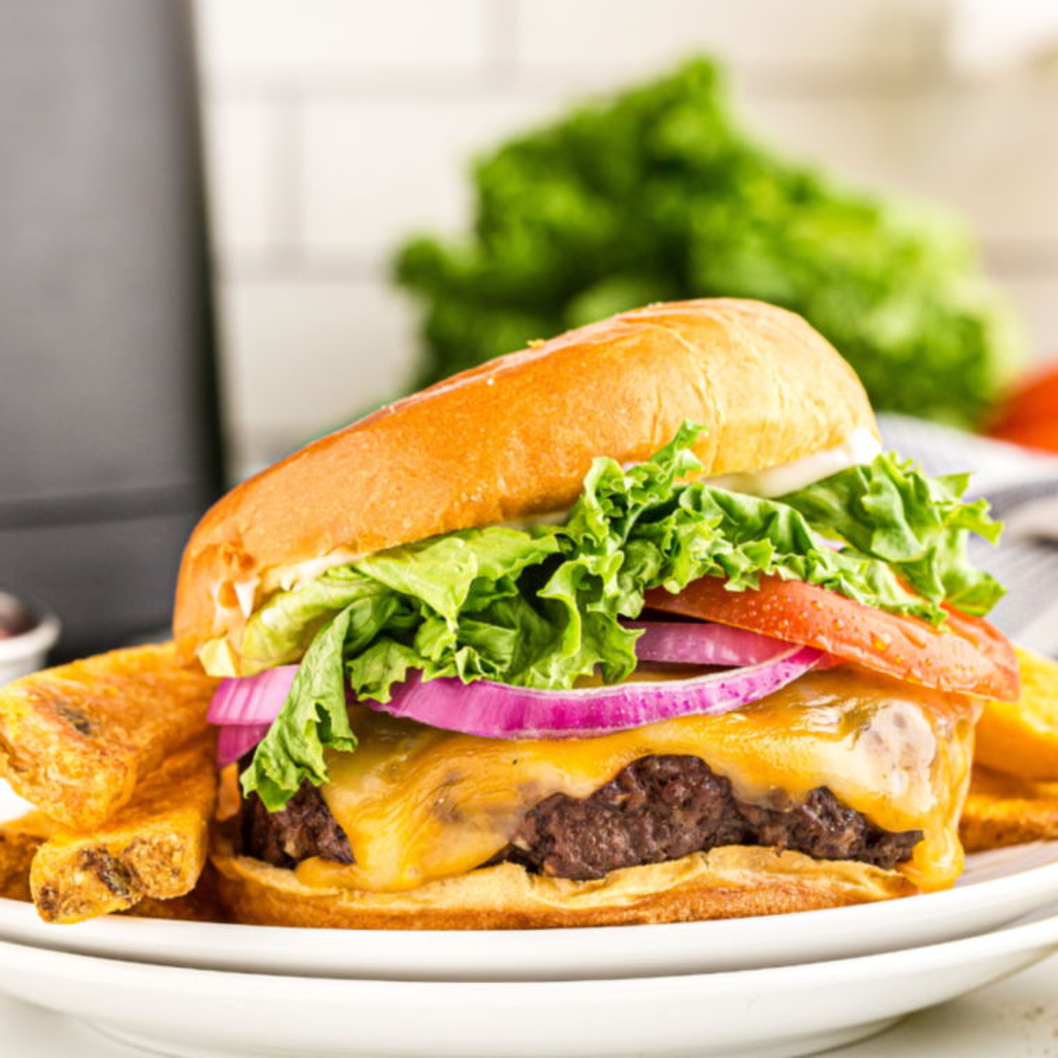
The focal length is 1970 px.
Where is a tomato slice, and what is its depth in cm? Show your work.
Pixel: (861, 632)
Edge pixels: (646, 593), (1016, 671)
Size in the image = √((1016 − 646)² + (671 − 593)²) = 378 px
True size ≈ 5.9 cm
Depth = focal length × true size ÷ size in the image = 1970 × 5.9 ÷ 378 = 30.7 cm
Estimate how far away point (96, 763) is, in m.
0.297
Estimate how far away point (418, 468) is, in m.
0.304
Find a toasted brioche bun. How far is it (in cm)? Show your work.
Pixel: (525, 440)
Edge pixels: (185, 551), (826, 345)
Size in the image = √((826 − 185)² + (551 − 345)²) = 673 px
True size ≈ 10.6 cm
Depth = focal length × true size ÷ size in the image = 1970 × 10.6 ÷ 673 = 31.0 cm
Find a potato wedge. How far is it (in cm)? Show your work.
Pixel: (134, 844)
Edge pixels: (41, 916), (216, 780)
Size in the image = √((216 − 41)² + (916 − 780)²) = 222 px
True size ≈ 3.3 cm
Depth = focal length × true size ÷ size in the image = 1970 × 3.3 ÷ 222 = 29.3 cm
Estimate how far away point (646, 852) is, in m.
0.305
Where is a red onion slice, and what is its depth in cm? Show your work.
Pixel: (550, 709)
Edge pixels: (212, 721), (830, 663)
Size in the image = √((830 − 212)² + (721 − 663)²) = 621 px
True size ≈ 9.5 cm
Depth = focal length × true size ÷ size in the image = 1970 × 9.5 ÷ 621 = 30.1 cm
